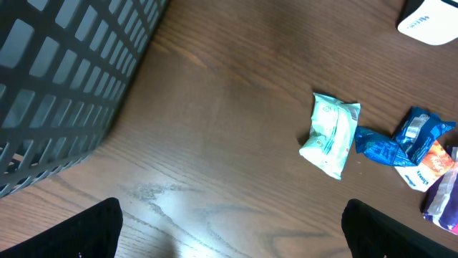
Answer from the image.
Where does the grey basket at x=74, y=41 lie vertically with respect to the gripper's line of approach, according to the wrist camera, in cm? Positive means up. 5.5
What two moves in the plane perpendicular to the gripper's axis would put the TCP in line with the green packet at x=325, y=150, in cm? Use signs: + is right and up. (14.0, -10.6)
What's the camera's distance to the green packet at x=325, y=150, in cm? 34.2
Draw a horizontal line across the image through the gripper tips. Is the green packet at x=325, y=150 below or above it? above
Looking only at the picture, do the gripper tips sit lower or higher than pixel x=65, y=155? lower
